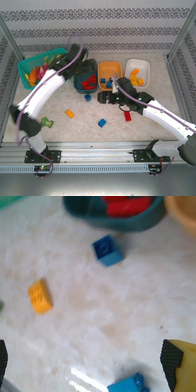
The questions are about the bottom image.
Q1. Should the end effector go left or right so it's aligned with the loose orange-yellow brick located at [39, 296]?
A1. Left.

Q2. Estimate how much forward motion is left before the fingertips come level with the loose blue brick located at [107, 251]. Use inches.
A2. About 8.1 inches.

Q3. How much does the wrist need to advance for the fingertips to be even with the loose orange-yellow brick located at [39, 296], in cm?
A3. About 23.2 centimeters.

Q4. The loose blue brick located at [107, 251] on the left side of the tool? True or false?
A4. False.

